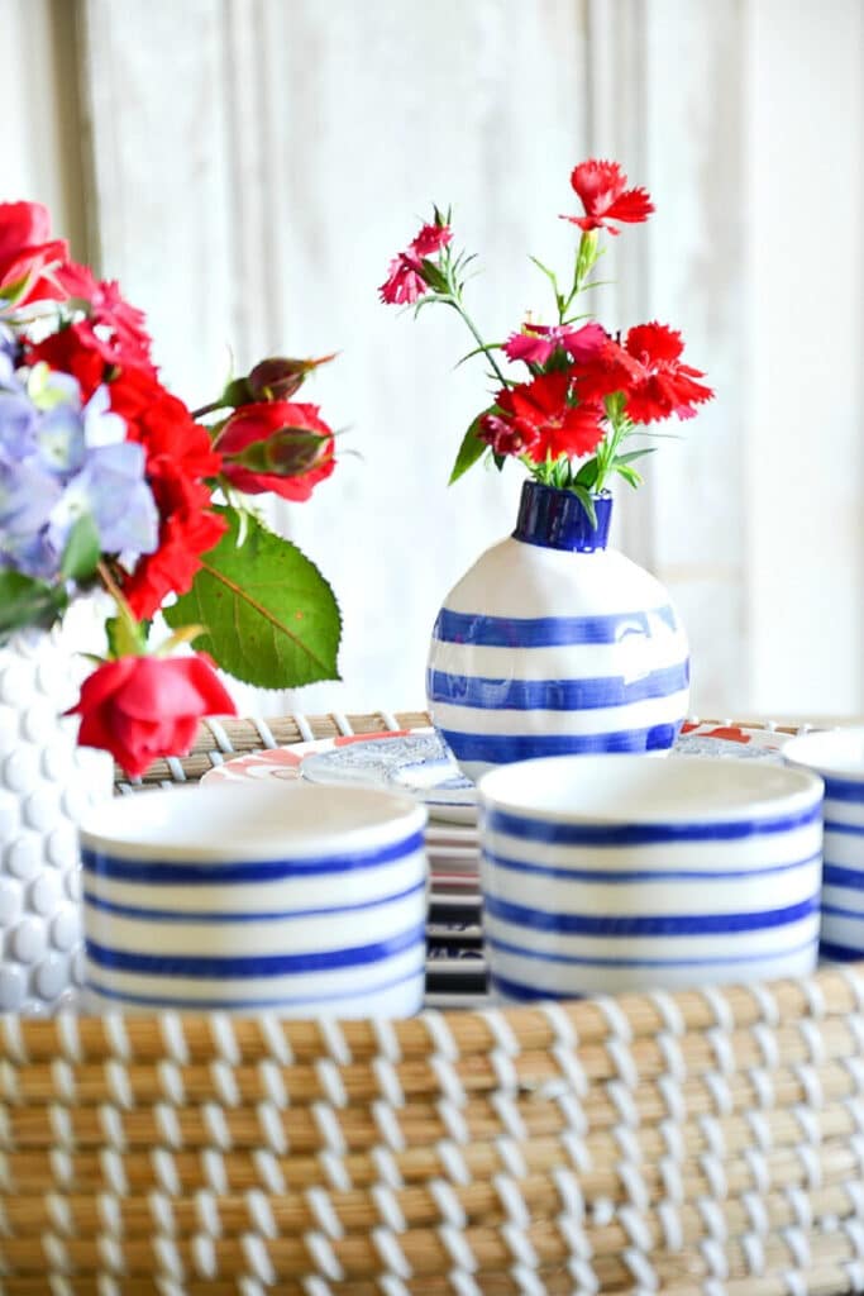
Comparing the floral bouquet @ (562, 357) and the ceramic tableware @ (256, 900), the more distant object is the floral bouquet.
From the look of it, the blue patterned plate @ (400, 772) is 101 centimetres from the camera.
From the viewpoint of this photo, the blue and white striped bowl @ (647, 872) is 72 centimetres away.
In camera coordinates, the spot at pixel (569, 429) has a depth of 93 centimetres.
